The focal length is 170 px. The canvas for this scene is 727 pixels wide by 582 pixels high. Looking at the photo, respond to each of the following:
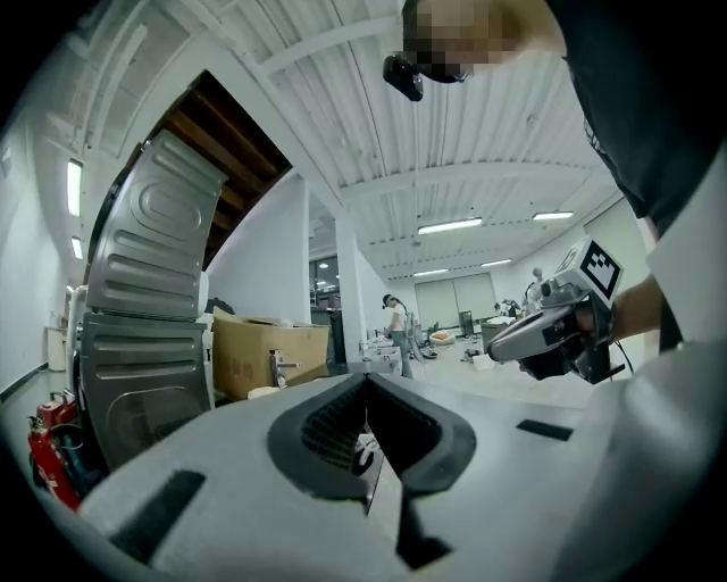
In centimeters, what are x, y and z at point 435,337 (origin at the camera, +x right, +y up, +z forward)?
(198.4, -131.5, 448.8)

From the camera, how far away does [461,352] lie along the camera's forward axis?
379.2 cm

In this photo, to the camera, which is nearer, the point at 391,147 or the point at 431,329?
the point at 391,147

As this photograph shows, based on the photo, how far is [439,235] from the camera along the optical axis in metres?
3.68

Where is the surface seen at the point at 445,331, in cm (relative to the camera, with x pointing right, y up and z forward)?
(228.4, -116.4, 447.8)

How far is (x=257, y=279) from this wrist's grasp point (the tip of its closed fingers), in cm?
180.5

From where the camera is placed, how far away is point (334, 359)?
1.96m

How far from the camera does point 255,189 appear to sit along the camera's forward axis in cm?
149.3

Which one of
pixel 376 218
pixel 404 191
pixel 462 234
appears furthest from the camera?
pixel 462 234

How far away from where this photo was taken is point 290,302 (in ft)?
4.63

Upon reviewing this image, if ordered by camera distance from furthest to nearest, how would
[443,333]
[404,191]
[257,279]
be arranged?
[443,333] > [404,191] > [257,279]

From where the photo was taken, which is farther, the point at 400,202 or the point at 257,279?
the point at 400,202

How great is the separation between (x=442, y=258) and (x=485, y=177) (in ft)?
9.57

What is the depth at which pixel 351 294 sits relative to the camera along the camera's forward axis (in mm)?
2190

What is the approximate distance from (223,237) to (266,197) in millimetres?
696

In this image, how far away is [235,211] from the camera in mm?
1564

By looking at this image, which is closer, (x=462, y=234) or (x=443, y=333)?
(x=462, y=234)

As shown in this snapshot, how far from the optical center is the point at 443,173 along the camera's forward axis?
185.2cm

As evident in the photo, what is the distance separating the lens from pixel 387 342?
2.55 metres

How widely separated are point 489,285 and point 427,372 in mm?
3327

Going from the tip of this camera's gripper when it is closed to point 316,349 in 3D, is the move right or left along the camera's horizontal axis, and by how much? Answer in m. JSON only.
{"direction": "left", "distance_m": 0.312}

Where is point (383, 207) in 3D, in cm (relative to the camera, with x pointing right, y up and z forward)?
(32.2, 139.8, 272.9)

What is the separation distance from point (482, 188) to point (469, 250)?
7.848 feet

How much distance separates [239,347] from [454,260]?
5032mm

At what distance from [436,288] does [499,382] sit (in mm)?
3217

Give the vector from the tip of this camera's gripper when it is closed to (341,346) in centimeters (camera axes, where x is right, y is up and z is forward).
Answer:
(-31.1, -68.8, 207.4)

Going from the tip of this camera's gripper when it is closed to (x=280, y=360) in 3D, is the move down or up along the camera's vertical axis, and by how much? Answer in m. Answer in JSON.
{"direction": "down", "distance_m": 0.254}
